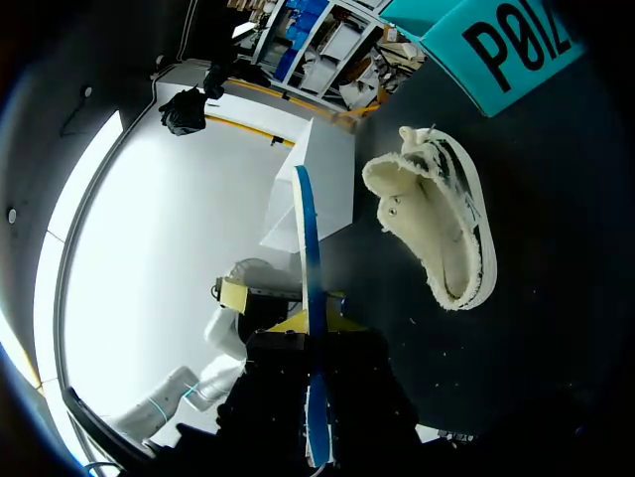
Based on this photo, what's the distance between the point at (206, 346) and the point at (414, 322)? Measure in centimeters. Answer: 156.3
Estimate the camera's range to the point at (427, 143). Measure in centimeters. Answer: 22.0
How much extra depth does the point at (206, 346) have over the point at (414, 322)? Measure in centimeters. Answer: 99.9
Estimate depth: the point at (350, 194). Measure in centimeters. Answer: 49.7
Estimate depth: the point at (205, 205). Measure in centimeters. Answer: 149.3
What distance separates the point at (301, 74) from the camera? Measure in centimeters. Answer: 192.4
